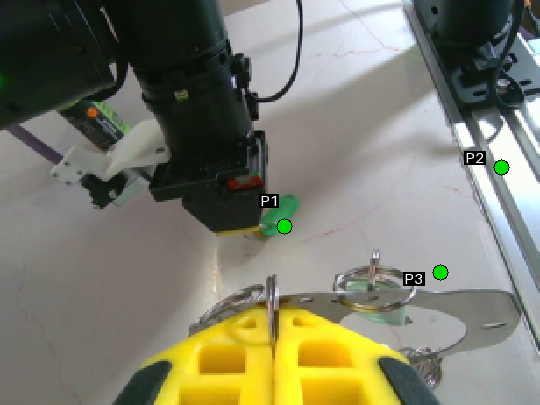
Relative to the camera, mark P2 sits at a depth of 26 centimeters.
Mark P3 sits 24 centimeters from the camera.
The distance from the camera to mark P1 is 30 centimeters.
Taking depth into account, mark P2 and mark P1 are 18 centimeters apart.
